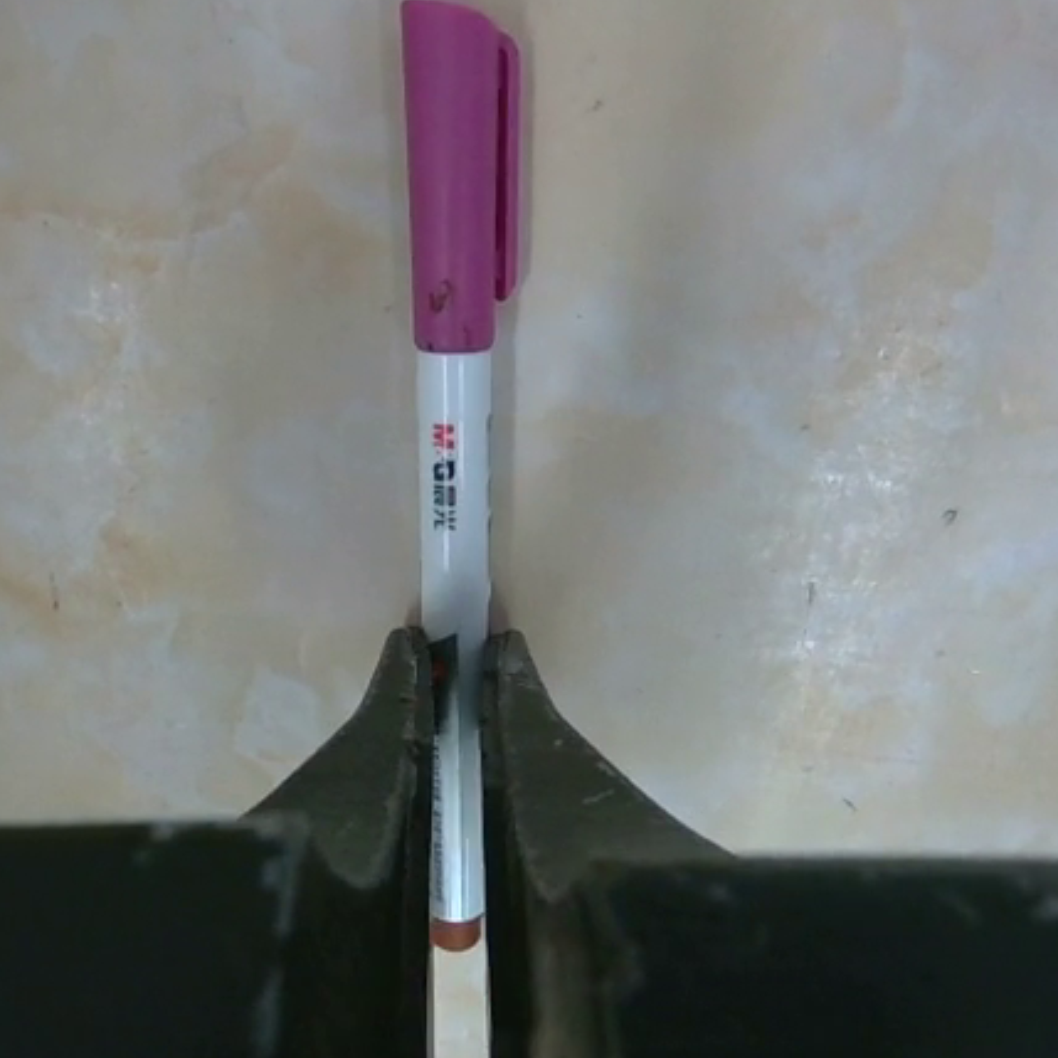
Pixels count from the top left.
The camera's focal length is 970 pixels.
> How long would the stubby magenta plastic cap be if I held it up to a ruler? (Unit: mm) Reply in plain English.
Lengthwise, the stubby magenta plastic cap comes in at around 40 mm.
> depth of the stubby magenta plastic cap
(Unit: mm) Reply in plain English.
The distance between the lens and the stubby magenta plastic cap is 111 mm.
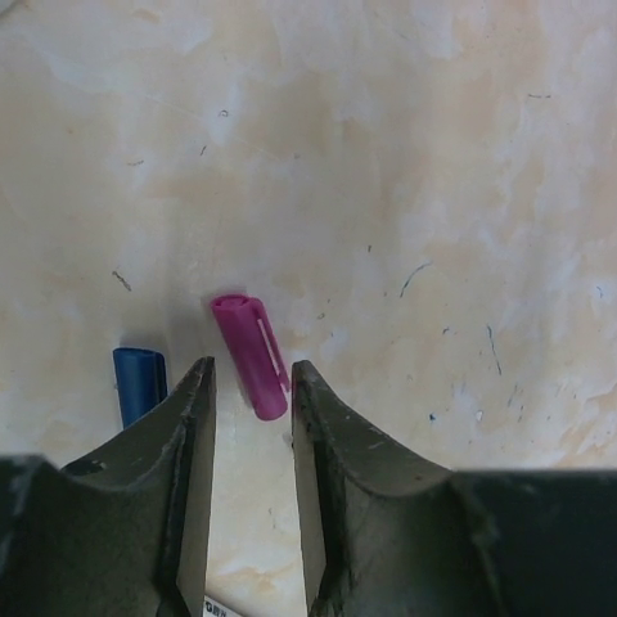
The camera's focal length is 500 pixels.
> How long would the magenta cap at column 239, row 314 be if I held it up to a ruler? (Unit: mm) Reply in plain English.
Lengthwise, the magenta cap at column 239, row 314 comes in at around 44 mm.
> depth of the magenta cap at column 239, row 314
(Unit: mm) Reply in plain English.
The distance between the lens and the magenta cap at column 239, row 314 is 149 mm.
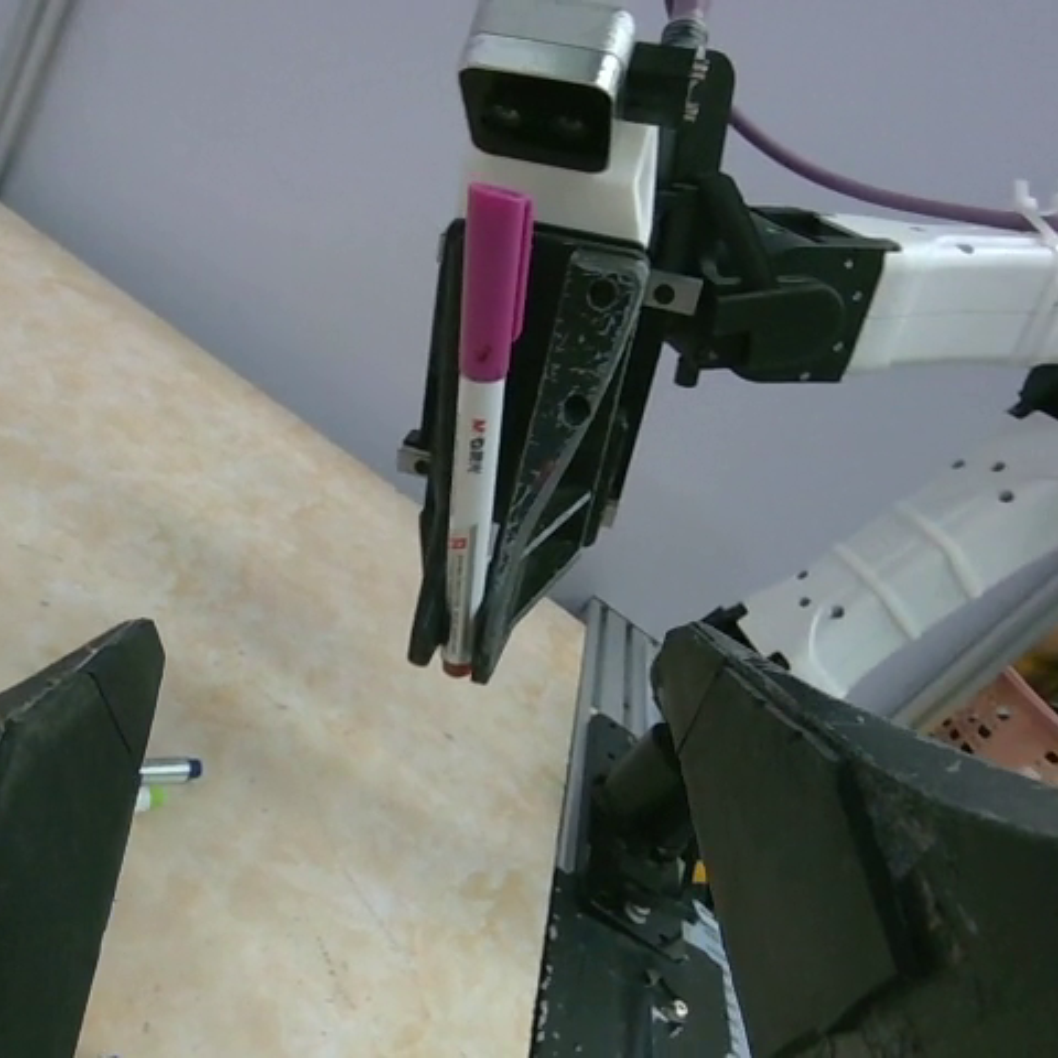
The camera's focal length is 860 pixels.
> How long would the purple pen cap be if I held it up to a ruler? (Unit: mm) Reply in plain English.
Lengthwise, the purple pen cap comes in at around 40 mm.
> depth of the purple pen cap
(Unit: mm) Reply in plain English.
The distance between the lens and the purple pen cap is 166 mm.
